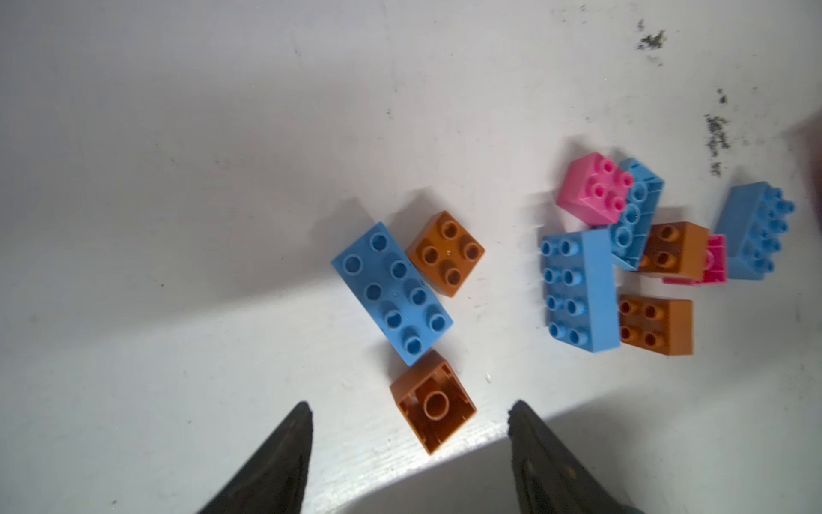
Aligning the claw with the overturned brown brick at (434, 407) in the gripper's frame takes 14 mm right and 46 mm down.
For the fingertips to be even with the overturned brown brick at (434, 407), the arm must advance 38 mm.
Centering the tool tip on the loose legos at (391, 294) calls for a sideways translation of 7 mm left.
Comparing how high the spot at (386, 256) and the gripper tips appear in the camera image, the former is higher.
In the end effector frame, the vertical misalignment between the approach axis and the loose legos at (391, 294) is 5 mm up.
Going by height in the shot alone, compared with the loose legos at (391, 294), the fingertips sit lower.
